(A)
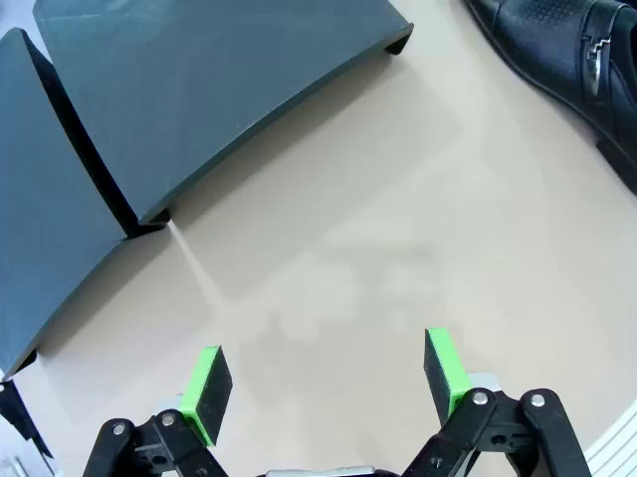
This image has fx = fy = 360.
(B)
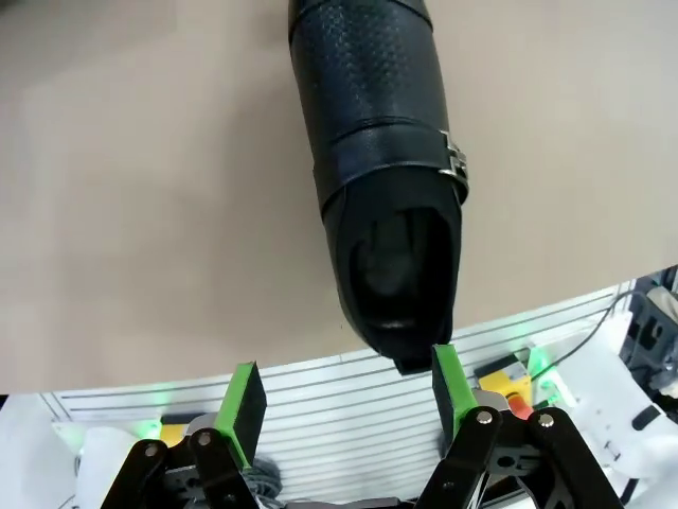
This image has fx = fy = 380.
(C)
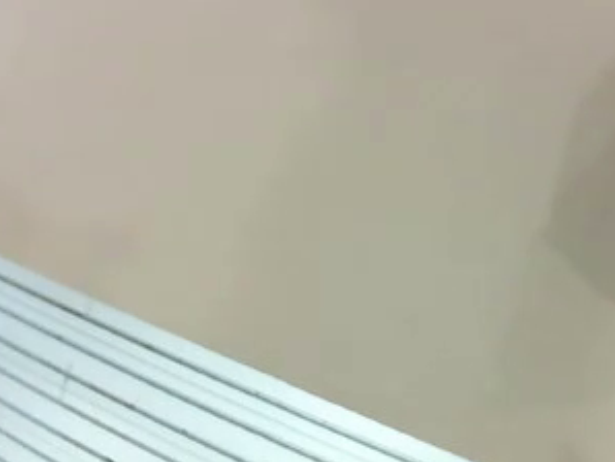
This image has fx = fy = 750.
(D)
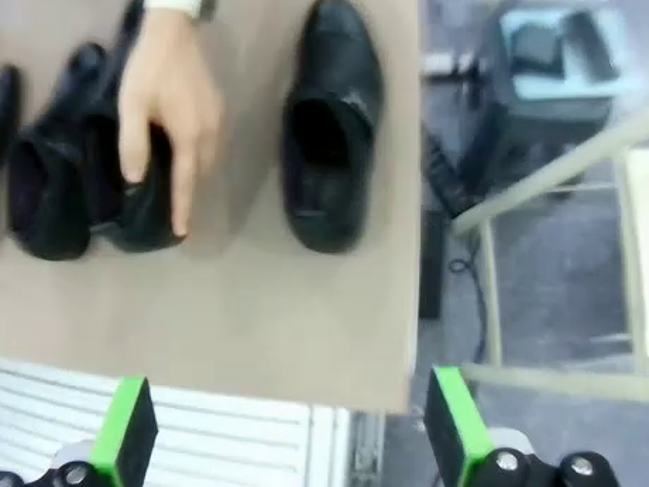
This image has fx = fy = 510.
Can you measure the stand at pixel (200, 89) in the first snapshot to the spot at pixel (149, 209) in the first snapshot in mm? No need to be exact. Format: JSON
{"result_mm": 80}
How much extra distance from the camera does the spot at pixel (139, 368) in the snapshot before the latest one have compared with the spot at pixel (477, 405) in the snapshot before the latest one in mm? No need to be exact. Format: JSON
{"result_mm": 235}
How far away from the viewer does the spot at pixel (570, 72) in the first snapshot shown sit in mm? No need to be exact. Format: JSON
{"result_mm": 188}
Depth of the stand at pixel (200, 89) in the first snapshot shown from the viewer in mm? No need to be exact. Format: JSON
{"result_mm": 199}
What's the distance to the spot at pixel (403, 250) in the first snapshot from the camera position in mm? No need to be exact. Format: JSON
{"result_mm": 243}
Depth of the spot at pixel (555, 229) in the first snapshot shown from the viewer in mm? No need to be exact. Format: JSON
{"result_mm": 226}
